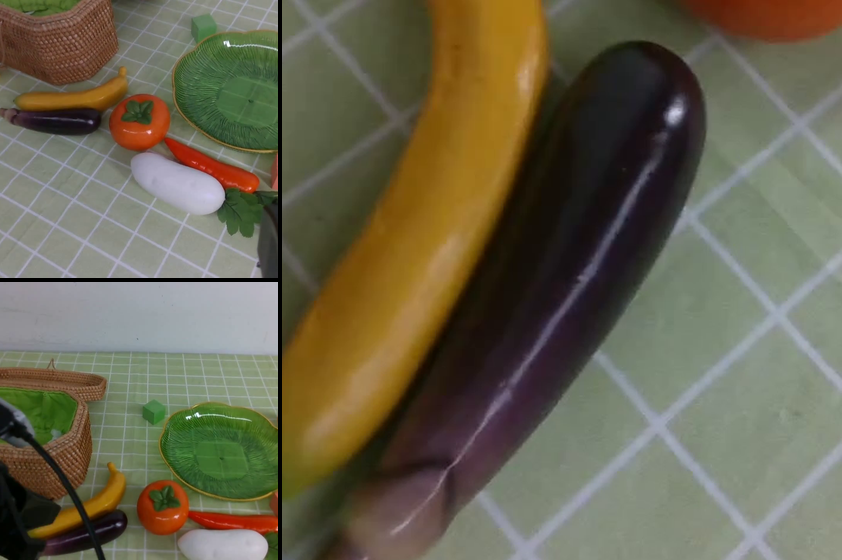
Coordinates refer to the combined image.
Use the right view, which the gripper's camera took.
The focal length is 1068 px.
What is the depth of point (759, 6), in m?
0.303
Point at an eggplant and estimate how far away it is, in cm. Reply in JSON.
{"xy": [550, 253], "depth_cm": 27.6}
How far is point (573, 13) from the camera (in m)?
0.349
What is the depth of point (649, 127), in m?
0.290
